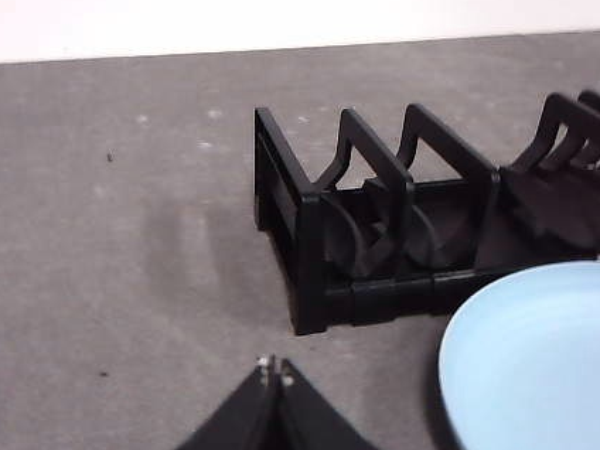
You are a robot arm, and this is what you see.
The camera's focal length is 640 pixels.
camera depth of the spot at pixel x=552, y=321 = 12.9 inches
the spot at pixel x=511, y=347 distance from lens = 12.3 inches
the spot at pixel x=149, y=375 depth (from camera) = 11.7 inches
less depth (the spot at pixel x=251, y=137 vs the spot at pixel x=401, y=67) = the spot at pixel x=251, y=137
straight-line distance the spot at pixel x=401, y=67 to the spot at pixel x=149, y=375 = 20.3 inches
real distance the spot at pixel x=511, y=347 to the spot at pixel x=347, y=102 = 14.3 inches
